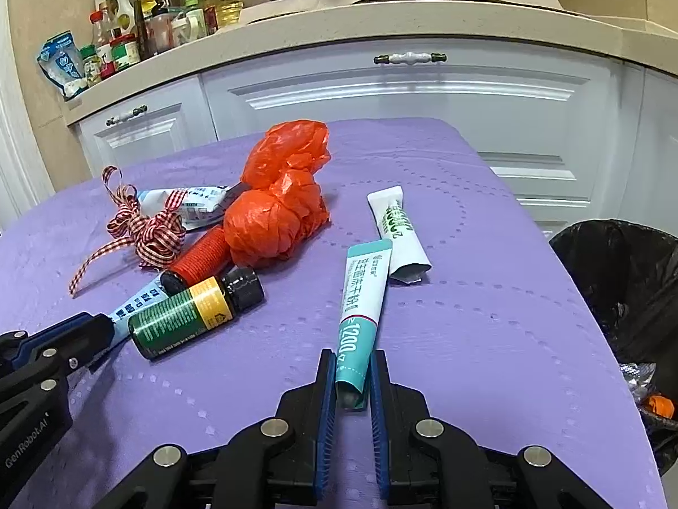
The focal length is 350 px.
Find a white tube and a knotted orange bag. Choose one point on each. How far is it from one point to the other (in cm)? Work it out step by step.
White tube: pixel (367, 261), depth ~ 16.5 cm
Knotted orange bag: pixel (282, 210), depth ~ 17.4 cm
Difference across the image ~ 5.0 cm
Depth difference = 17.4 - 16.5 = 0.9 cm
Straight-line distance = sqrt(difference across the image**2 + depth difference**2) = sqrt(5.0**2 + 0.9**2) = 5.1 cm
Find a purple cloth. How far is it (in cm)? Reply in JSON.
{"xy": [501, 345], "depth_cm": 13.5}
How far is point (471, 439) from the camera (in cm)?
7.2
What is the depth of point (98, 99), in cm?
55.0
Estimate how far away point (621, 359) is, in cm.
32.5
